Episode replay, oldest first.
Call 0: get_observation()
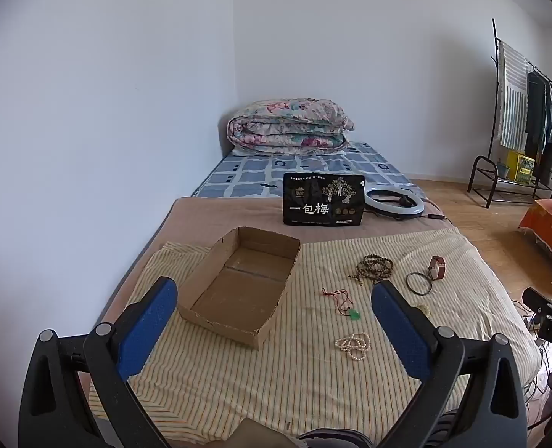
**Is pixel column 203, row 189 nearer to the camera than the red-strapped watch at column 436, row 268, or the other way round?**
The red-strapped watch at column 436, row 268

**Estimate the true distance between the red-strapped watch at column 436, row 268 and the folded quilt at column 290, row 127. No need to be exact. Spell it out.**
Forty-three inches

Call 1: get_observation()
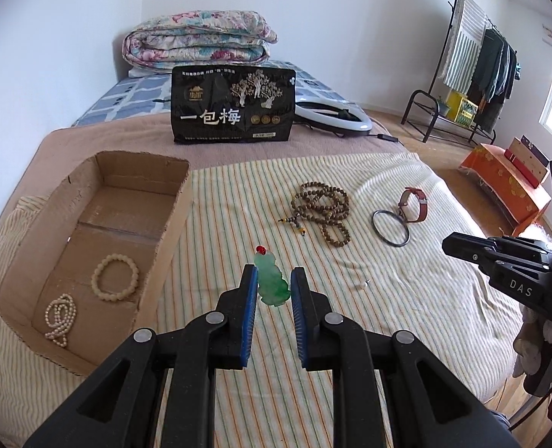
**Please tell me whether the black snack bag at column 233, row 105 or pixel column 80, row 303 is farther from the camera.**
The black snack bag at column 233, row 105

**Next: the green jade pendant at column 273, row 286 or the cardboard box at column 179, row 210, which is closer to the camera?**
The green jade pendant

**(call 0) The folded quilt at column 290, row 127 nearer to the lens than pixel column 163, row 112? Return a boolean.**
False

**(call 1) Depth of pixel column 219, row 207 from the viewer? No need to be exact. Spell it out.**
Twelve inches

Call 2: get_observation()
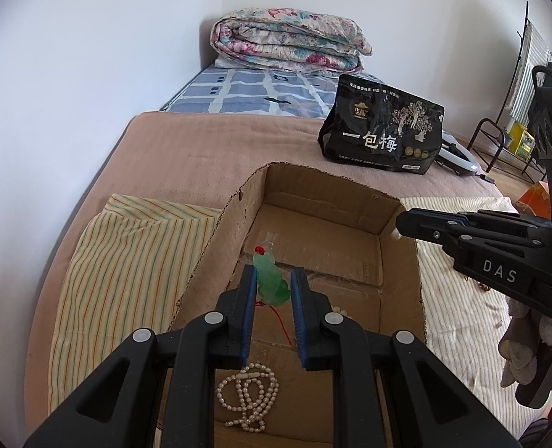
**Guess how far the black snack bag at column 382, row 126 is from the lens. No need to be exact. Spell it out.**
Fourteen inches

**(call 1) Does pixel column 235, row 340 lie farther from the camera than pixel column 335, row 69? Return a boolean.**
False

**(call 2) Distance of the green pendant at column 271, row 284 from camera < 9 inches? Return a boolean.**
True

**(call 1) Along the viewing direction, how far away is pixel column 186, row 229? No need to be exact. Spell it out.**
Eleven inches

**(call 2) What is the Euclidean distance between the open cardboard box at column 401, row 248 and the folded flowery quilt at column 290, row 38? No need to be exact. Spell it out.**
Forty inches

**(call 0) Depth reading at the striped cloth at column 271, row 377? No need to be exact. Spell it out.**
Twelve inches

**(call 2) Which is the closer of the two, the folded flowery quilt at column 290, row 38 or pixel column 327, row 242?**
Pixel column 327, row 242

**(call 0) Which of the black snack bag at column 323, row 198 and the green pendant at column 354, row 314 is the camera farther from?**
The black snack bag

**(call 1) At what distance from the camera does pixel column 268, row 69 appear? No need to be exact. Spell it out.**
Fourteen inches

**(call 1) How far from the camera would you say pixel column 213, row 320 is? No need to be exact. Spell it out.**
Three inches

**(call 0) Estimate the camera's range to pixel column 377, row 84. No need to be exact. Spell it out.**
Fifty-eight inches

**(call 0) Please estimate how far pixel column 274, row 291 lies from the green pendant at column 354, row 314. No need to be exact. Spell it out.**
Seven inches

